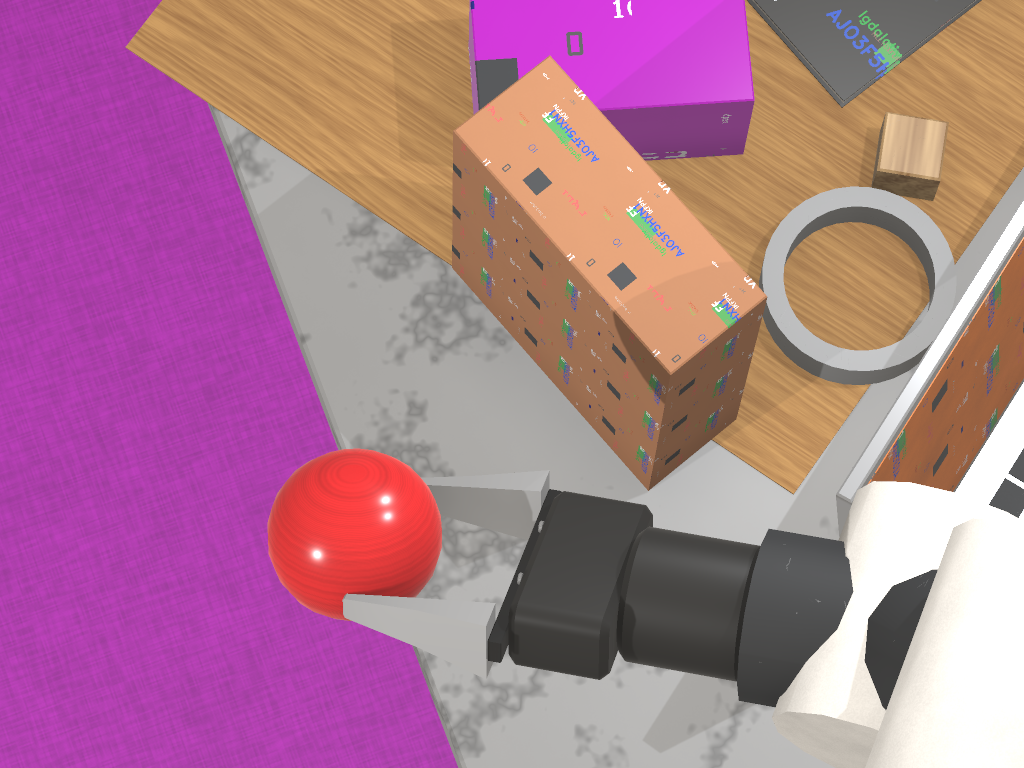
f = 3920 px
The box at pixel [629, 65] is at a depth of 1.93 meters.
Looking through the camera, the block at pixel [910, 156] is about 1.97 meters away.
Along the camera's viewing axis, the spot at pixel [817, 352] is 1.95 meters out.
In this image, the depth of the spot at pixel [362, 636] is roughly 2.58 meters.
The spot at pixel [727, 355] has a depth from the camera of 1.81 meters.
